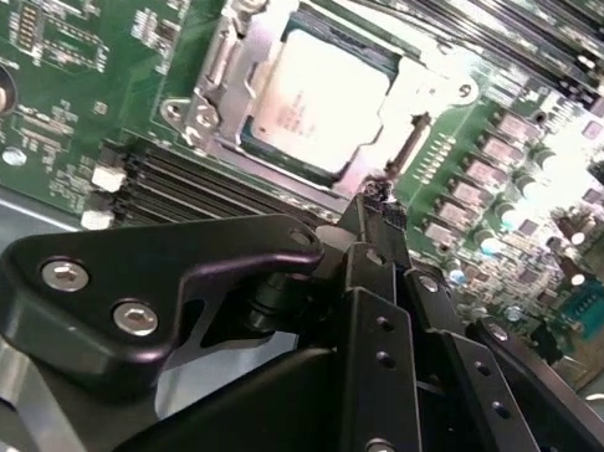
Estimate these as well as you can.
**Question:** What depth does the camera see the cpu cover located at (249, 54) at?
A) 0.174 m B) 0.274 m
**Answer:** A

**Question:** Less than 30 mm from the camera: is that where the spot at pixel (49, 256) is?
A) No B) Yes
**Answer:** A

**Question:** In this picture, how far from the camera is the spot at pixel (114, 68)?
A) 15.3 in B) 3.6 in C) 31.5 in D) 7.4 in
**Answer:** D

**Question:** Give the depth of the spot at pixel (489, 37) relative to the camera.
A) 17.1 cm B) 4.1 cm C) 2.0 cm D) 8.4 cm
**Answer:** A

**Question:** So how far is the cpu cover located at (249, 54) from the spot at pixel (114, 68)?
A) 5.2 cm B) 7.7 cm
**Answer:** A

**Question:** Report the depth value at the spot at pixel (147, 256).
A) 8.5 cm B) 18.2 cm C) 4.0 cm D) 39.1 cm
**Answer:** A

